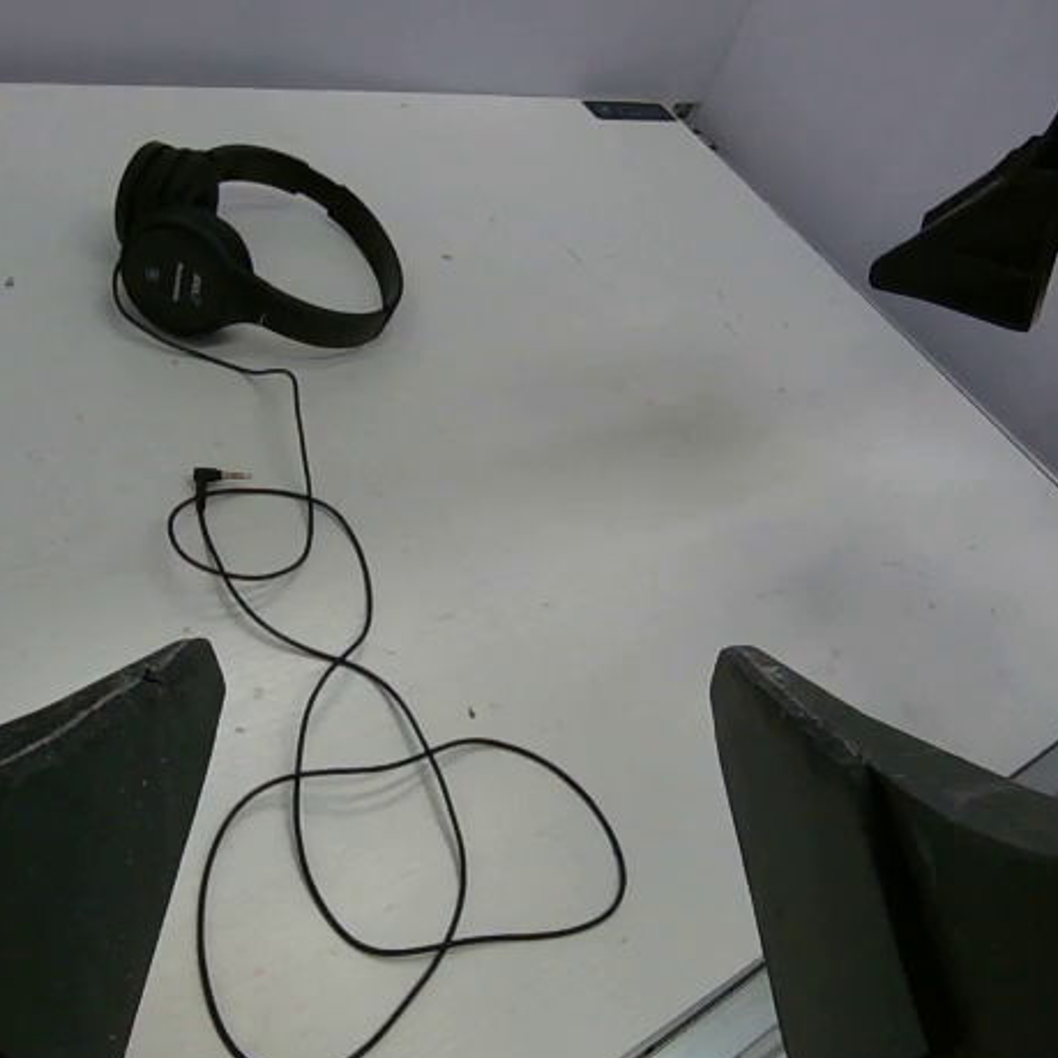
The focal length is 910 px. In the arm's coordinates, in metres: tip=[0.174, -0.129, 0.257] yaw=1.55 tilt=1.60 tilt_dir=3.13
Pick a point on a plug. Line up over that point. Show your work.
Plug: pixel (208, 478)
Going straight down, the gripper lands at: (267, 1025)
Gap right in the picture ~ -0.074 m
Gap up in the picture ~ 0.247 m
Picture right, in the arm's axes = (cos(yaw), sin(yaw)) = (cos(1.55), sin(1.55)) = (0.021, 1.000)
Picture up, in the arm's axes = (-sin(yaw), cos(yaw)) = (-1.000, 0.021)
Move = gap right * picture right + gap up * picture up = -0.074 * (0.021, 1.000) + 0.247 * (-1.000, 0.021) = (-0.249, -0.069) m
Goal = tip + move = (0.174, -0.129) + (-0.249, -0.069) = (-0.075, -0.198) m
Distance to move = sqrt((-0.249)**2 + (-0.069)**2) = 0.258 m
Lined up before moving (within 0.02 m)? 0.258 >= 0.02, so no
